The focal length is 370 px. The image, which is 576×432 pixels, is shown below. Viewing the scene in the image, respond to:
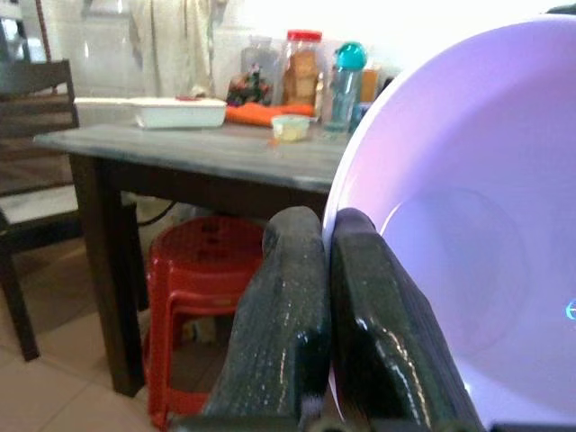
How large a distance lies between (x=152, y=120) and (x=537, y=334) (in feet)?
2.75

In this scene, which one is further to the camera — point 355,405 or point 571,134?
point 571,134

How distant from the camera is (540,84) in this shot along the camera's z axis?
10.4 centimetres

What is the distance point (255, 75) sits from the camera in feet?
3.49

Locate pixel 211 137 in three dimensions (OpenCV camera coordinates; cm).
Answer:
(-16.7, -16.3, 79.8)

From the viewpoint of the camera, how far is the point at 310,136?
2.783 ft

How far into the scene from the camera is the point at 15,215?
102.9 centimetres

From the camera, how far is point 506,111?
115 mm

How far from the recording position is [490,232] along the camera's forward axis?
13.4 centimetres

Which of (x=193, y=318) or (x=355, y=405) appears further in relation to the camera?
(x=193, y=318)

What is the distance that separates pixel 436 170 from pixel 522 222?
0.04 m

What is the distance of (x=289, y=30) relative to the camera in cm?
115.2

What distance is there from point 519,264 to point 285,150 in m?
0.59

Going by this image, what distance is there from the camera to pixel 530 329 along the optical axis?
0.13m

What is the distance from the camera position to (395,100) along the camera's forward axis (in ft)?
0.28

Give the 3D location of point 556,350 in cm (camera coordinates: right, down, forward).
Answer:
(9.6, 5.0, 13.0)

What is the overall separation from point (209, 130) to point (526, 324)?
0.81 meters

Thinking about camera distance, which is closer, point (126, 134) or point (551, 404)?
point (551, 404)

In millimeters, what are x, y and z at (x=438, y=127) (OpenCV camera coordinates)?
(47, -26, 114)

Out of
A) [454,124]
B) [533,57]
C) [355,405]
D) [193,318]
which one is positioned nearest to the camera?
[355,405]

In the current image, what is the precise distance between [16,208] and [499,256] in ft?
4.25

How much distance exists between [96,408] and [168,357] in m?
0.30

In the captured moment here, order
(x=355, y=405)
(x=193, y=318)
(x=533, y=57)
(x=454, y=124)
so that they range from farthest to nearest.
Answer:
(x=193, y=318), (x=454, y=124), (x=533, y=57), (x=355, y=405)
